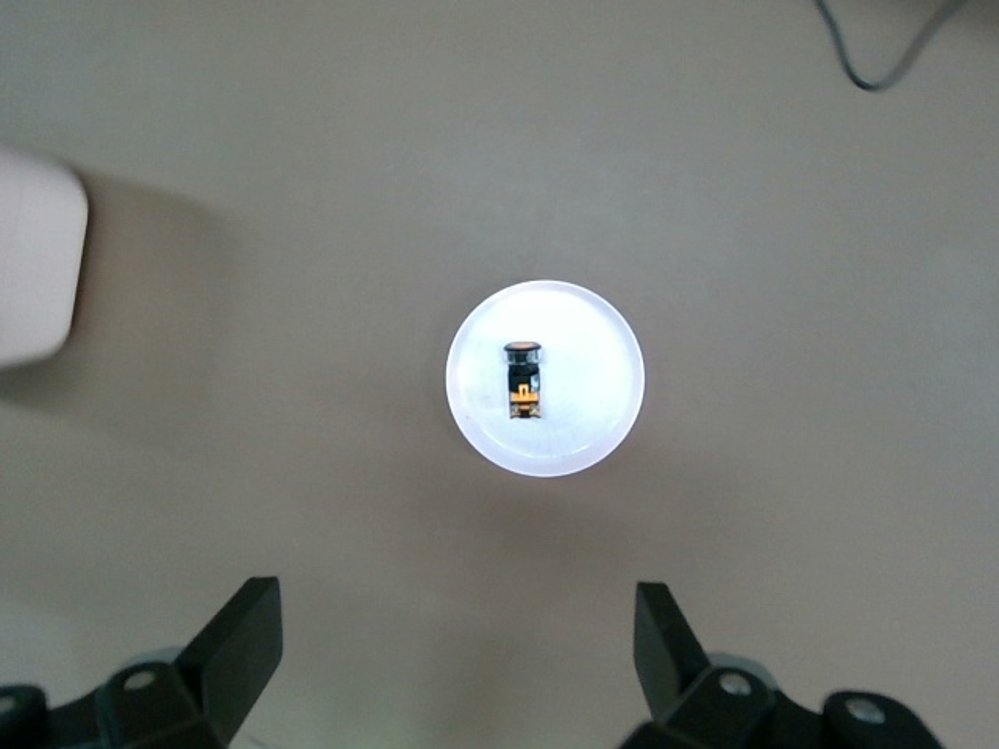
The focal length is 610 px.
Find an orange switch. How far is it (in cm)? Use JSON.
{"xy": [523, 379], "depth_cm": 54.7}
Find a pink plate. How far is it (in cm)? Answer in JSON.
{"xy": [592, 409], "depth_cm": 57.8}
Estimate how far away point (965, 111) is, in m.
0.522
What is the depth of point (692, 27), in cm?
53.2
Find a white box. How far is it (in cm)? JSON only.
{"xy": [39, 258], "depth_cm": 53.8}
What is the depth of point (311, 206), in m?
0.580
